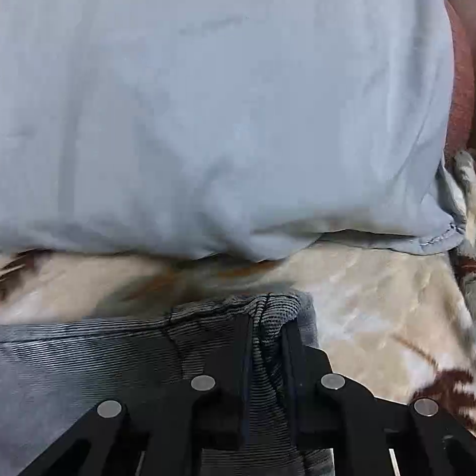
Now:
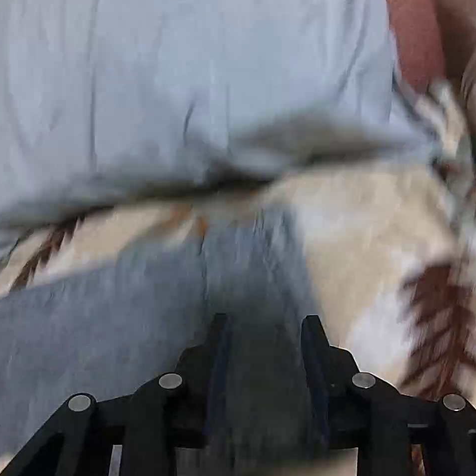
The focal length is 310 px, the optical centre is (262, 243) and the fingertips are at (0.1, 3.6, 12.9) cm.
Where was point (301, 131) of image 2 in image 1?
[336, 221]
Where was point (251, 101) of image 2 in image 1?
[283, 182]
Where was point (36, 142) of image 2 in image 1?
[1, 163]
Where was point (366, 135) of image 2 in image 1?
[402, 228]
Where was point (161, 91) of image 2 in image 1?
[166, 138]
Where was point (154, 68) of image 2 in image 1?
[161, 103]
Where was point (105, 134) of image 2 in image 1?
[86, 174]
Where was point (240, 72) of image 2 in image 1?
[276, 140]
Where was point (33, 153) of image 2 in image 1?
out of view
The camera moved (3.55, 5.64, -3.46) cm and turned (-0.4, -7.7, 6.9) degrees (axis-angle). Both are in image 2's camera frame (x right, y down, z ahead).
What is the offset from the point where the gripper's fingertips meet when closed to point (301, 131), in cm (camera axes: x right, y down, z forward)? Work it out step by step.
Match in image 1: (336, 221)
Lens distortion: small
Corrected for the turn = (336, 221) rotated by (0.4, 7.7, -6.9) degrees = (378, 206)
Parallax in x = 378 - 301 = 77 px
Pixels from centre = 378 - 262 = 116 px
Depth = (focal length * move right - pixels from centre * move ahead) / parallax = (310 * 3.55 - 116 * (-3.46)) / 77 = (1100.5 - (-401.36)) / 77 = 1501.86 / 77 = 19.5 cm
Right of the camera: about 2.6 cm
Down from the camera: about -7.5 cm
Offset = (right, down, depth) - fingertips = (2.6, -7.5, 19.5) - (0.1, 3.6, 12.9) = (2.5, -11.1, 6.6) cm
If I closed now, would that point be between the fingertips? no
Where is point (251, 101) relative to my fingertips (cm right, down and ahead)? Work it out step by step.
Match in image 1: (283, 182)
Lens distortion: too large to triangulate
Depth by eye: about 18.9 cm
Right of the camera: about -0.7 cm
Down from the camera: about -9.4 cm
Offset = (right, down, depth) - fingertips = (-0.7, -9.4, 18.9) - (0.1, 3.6, 12.9) = (-0.8, -13.0, 6.0) cm
If I closed now, would that point be between the fingertips? no
